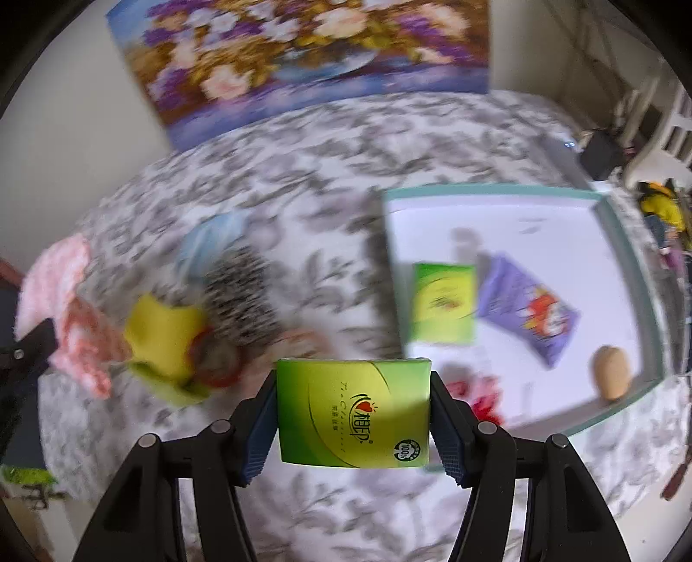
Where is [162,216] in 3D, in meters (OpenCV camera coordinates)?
(-0.290, -0.135, 0.317)

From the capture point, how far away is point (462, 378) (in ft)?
0.623

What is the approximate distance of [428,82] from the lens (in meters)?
0.314

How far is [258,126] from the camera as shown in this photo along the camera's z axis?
0.353 metres

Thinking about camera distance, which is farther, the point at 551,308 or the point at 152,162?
the point at 152,162

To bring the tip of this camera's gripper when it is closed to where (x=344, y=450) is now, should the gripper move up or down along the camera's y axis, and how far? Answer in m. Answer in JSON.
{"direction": "down", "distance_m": 0.019}

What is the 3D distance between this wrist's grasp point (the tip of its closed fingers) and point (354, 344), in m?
0.086

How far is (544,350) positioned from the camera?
17.0cm

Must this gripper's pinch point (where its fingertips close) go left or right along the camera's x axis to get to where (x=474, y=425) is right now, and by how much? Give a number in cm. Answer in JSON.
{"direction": "right", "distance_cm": 3.9}

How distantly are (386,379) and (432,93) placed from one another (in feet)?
1.534

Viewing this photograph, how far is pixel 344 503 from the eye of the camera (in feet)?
0.559

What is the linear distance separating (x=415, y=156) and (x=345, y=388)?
286 mm

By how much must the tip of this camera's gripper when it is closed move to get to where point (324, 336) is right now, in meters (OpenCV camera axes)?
(-0.023, -0.010, 0.091)

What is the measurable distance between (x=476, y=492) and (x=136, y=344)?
0.941ft

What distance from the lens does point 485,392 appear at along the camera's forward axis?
0.532 ft

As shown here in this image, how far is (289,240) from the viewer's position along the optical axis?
0.257 m

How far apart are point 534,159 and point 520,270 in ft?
0.676

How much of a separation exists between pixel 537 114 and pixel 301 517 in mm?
656

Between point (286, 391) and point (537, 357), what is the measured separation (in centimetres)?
20.4

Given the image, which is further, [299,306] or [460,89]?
[460,89]

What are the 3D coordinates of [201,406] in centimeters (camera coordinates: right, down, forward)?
(-14.3, 9.7, 21.3)

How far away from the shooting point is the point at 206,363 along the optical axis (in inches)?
8.92

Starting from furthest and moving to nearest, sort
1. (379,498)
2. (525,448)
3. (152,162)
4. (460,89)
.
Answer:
1. (152,162)
2. (460,89)
3. (379,498)
4. (525,448)

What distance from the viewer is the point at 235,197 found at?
29.5 centimetres

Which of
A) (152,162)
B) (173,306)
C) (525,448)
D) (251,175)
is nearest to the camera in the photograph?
(525,448)

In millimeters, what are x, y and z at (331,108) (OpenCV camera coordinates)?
(-31, -312, 338)

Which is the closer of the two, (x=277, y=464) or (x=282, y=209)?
(x=277, y=464)
